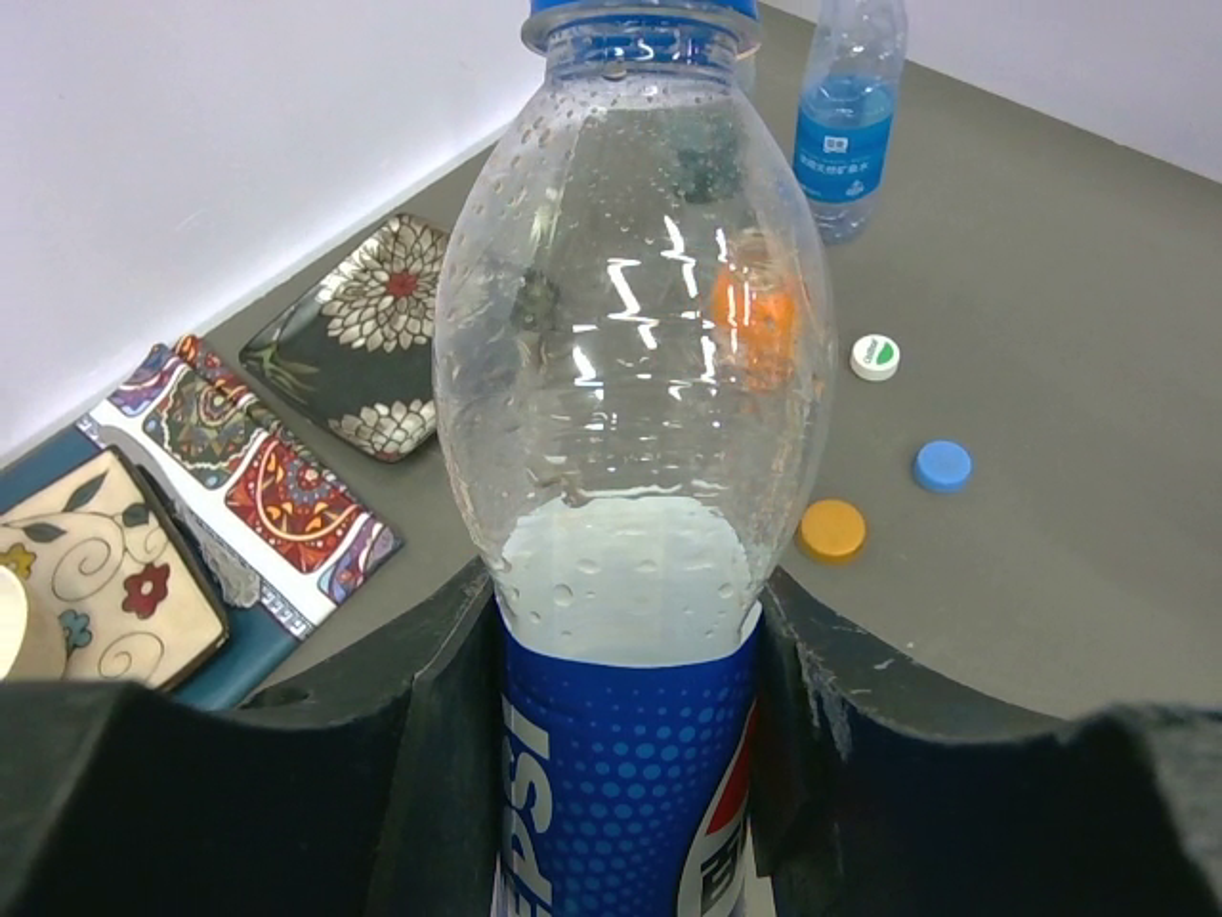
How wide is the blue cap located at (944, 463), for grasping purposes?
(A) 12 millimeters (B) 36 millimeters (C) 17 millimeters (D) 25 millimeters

B

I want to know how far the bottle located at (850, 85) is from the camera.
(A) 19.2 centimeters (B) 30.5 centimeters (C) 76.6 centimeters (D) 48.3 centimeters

D

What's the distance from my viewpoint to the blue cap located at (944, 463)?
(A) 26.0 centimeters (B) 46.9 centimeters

B

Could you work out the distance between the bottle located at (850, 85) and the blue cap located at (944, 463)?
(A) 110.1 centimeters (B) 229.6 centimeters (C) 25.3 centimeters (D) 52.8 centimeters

C

